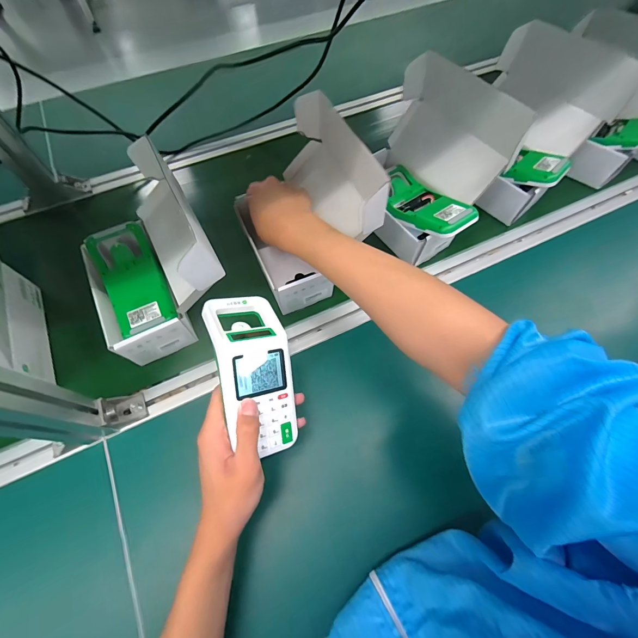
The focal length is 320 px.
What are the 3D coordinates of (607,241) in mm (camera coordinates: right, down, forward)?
(567, -152, 633)

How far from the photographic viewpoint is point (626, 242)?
0.631m

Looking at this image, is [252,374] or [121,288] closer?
[252,374]

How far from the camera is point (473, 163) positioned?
475 millimetres

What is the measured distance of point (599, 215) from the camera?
0.623 metres

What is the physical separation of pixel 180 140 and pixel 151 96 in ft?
0.262

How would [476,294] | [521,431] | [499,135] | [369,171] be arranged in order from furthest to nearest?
[476,294] → [499,135] → [369,171] → [521,431]

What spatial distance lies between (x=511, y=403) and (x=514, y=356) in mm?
37

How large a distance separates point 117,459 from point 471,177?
33.21 inches

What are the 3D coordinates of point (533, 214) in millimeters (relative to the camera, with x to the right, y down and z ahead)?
(435, -213, 654)

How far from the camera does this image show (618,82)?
1.607 ft

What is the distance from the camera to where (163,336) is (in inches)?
16.55

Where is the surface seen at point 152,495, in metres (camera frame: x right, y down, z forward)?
(-0.374, 0.396, 0.722)

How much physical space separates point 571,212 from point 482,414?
23.38 inches

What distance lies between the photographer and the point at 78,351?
0.667m

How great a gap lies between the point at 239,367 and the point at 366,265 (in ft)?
0.545

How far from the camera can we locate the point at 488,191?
563 mm

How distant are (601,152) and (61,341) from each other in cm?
107.6

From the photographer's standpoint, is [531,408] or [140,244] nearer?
[531,408]

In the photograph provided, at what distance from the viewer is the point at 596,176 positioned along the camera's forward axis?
1.998ft

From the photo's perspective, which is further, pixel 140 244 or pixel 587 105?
pixel 587 105

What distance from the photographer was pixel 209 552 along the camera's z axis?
0.940 feet

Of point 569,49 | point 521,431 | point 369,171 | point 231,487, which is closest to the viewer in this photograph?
point 521,431
